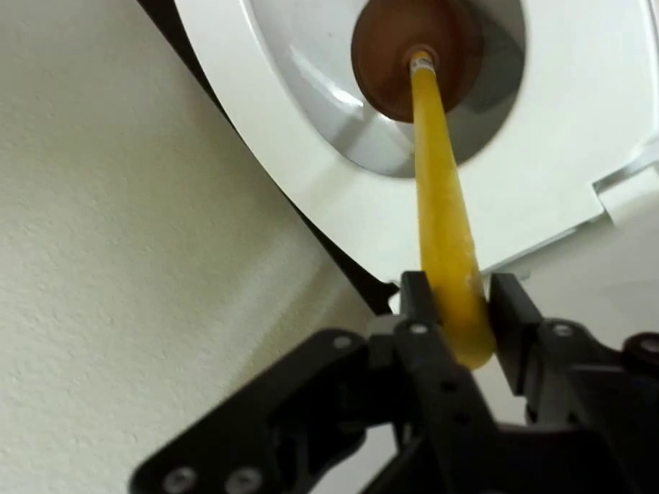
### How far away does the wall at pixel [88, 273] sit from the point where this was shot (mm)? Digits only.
693

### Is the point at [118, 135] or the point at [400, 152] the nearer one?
point at [400, 152]

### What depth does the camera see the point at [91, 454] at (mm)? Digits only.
605

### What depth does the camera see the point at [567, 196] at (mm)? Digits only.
401

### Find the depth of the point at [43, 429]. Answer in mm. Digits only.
585

